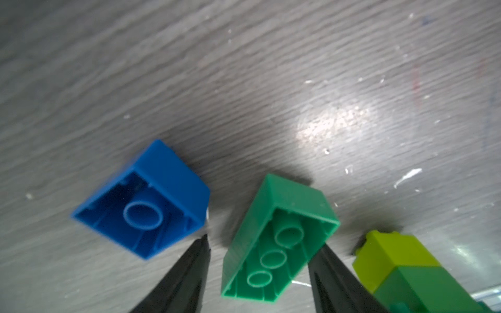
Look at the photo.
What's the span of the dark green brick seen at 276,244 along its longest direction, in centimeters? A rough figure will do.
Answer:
Roughly 6 centimeters.
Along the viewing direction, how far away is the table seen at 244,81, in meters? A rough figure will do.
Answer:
Roughly 0.07 meters.
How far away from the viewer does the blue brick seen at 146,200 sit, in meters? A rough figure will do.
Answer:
Roughly 0.06 meters.
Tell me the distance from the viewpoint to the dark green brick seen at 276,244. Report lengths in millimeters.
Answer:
Roughly 77 millimeters.
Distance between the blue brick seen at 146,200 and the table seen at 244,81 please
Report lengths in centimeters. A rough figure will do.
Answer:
Roughly 5 centimeters.
